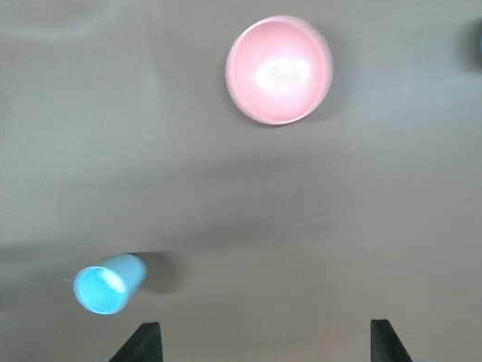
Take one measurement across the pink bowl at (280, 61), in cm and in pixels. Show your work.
Real span ~ 13.5 cm
Opposite edges: (242, 33), (315, 107)
Span in pixels = sqrt((315 - 242)**2 + (107 - 33)**2) = 104 px
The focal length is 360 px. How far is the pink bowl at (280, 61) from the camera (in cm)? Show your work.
Distance = focal length * real span / span in pixels = 360 * 13.5 / 104 = 46.7 cm
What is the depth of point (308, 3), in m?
0.49
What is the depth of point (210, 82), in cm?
52.8
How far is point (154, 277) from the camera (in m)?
0.60
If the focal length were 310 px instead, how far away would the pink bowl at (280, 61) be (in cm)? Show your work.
Distance = focal length * real span / span in pixels = 310 * 13.5 / 104 = 40.2 cm
